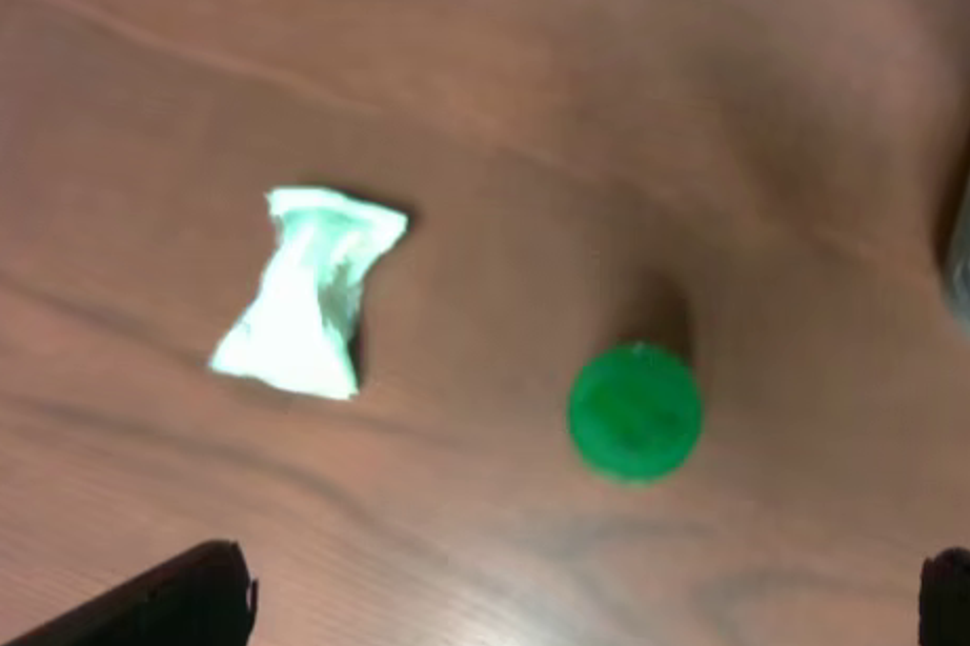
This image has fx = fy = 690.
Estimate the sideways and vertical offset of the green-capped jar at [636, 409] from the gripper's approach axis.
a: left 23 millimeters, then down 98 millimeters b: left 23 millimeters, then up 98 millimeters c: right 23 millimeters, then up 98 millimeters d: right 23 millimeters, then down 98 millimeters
d: right 23 millimeters, then down 98 millimeters
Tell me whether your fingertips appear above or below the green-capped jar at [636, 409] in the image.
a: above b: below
b: below
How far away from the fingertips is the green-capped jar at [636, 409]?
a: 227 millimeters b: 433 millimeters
a: 227 millimeters
